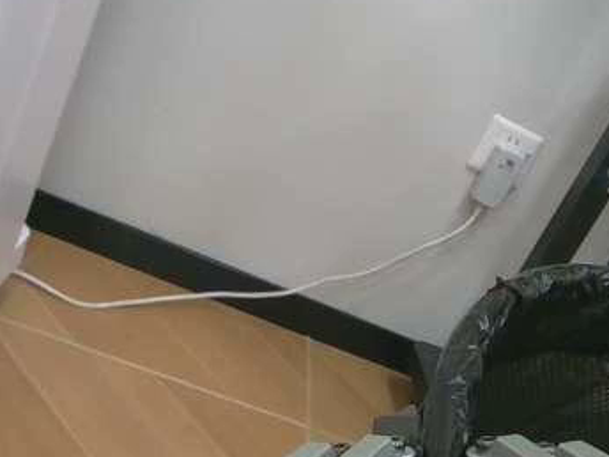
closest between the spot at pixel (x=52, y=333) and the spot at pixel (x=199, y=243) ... the spot at pixel (x=52, y=333)
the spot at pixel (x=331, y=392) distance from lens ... 98.9 cm
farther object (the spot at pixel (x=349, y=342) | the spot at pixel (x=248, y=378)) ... the spot at pixel (x=349, y=342)
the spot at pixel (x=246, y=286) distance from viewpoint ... 106.8 cm
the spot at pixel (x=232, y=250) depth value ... 106.3 cm
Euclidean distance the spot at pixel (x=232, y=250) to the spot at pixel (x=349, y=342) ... 23.3 cm
